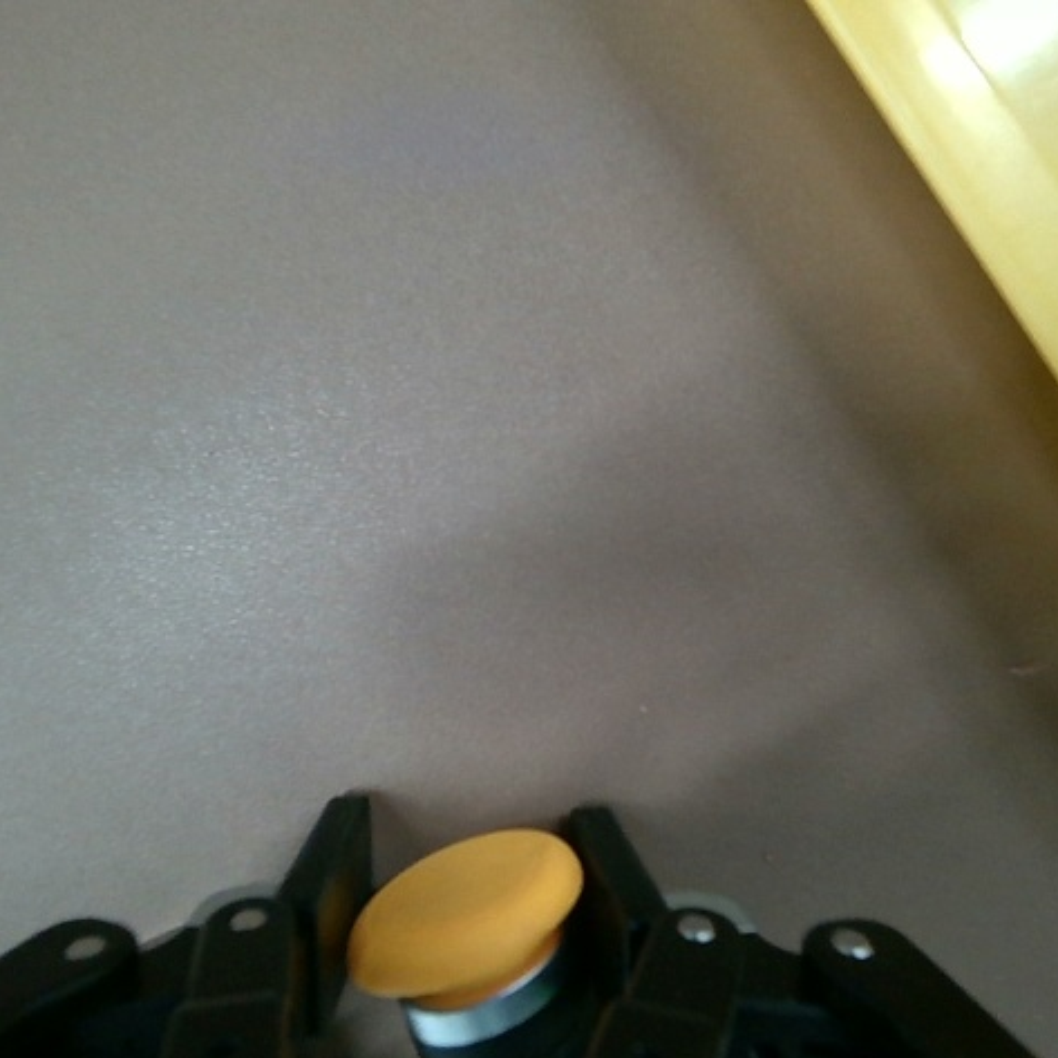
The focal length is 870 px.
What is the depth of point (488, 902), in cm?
13.0
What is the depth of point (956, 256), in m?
0.145
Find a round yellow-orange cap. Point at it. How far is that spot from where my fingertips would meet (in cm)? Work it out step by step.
Where the fingertips would meet: pixel (481, 855), depth ≈ 16.4 cm
Round yellow-orange cap: pixel (470, 918), depth ≈ 12.7 cm
Forward = object depth - fingertip depth = 12.7 - 16.4 = -3.7 cm
Right of the fingertips ≈ 0.1 cm
Down from the fingertips ≈ -0.4 cm
Distance = √(forward² + right² + down²) = √((-3.7)² + 0.1² + (-0.4)²) = 3.7 cm
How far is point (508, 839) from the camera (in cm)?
14.4
